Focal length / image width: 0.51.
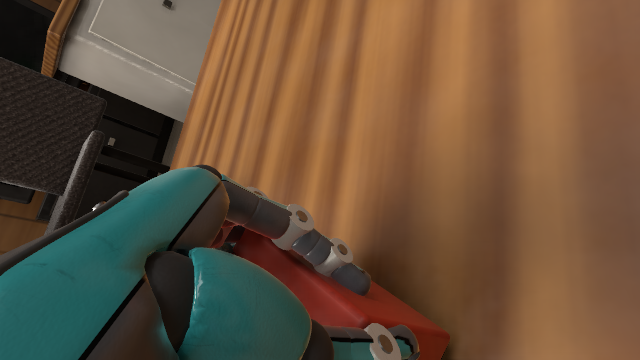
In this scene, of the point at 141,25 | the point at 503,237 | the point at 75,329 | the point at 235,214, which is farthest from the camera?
the point at 141,25

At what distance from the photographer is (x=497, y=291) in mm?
120

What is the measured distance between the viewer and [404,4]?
0.21 metres

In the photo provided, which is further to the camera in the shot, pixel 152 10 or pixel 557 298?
pixel 152 10

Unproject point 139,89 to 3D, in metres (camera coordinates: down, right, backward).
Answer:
(-0.497, -0.991, -1.841)

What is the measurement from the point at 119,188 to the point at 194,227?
96.04 inches

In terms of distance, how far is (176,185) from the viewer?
7.2 centimetres

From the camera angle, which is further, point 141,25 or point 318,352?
point 141,25

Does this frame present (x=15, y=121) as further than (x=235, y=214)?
Yes

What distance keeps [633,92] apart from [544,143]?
28 millimetres

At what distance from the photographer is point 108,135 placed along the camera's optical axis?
2.15 metres

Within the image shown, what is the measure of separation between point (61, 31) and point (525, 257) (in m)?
1.86

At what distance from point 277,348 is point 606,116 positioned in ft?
0.41

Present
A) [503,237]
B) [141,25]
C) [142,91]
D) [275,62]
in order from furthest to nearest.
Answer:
[142,91], [141,25], [275,62], [503,237]

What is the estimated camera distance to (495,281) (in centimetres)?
12.1

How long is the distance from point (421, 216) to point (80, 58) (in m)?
2.01

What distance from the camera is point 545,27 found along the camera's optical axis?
0.449ft

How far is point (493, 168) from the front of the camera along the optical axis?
0.14m

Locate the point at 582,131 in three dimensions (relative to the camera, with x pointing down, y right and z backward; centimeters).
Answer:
(-1.7, 9.1, -11.6)

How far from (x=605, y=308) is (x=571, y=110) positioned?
2.63 inches

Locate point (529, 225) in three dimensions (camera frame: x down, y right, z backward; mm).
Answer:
(16, 74, -119)

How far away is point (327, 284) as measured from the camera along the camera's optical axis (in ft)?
0.31

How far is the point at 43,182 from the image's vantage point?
1381 mm
